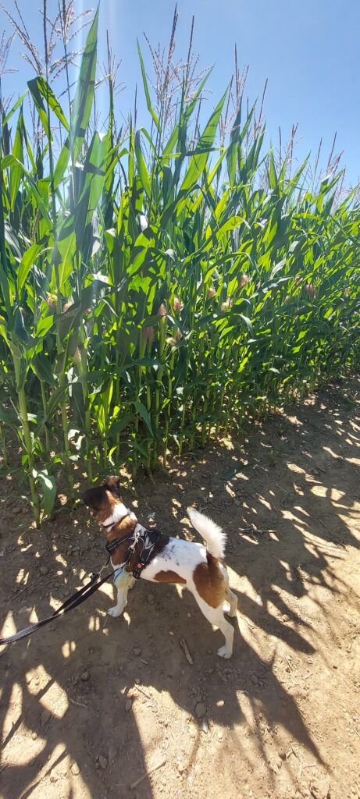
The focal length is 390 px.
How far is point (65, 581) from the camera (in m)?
1.352
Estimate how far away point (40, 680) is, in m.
1.091
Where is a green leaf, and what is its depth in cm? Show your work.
Position in the image: (80, 103)
Endpoints: (55, 188), (98, 7)
Span in pixels = sqrt((98 - 55)^2 + (188 - 7)^2) = 186 px
Actual span: about 46.4 cm
Distance from the camera = focal length * actual span / span in pixels = 390 * 46.4 / 186 = 97.3 cm
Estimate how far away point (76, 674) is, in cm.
110.6
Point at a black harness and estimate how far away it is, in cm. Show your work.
Position in the image: (133, 541)
Endpoints: (117, 567), (159, 530)
Span in pixels = sqrt((159 - 117)^2 + (567 - 530)^2) = 56 px
Actual span: about 16.9 cm
Distance from the camera = focal length * actual span / span in pixels = 390 * 16.9 / 56 = 117.7 cm
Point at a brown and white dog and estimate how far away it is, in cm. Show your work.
Position in the image: (169, 559)
Endpoints: (84, 495), (236, 609)
Span in pixels = sqrt((236 - 84)^2 + (609 - 495)^2) = 190 px
Actual span: about 56.1 cm
Distance from the camera = focal length * actual span / span in pixels = 390 * 56.1 / 190 = 115.2 cm
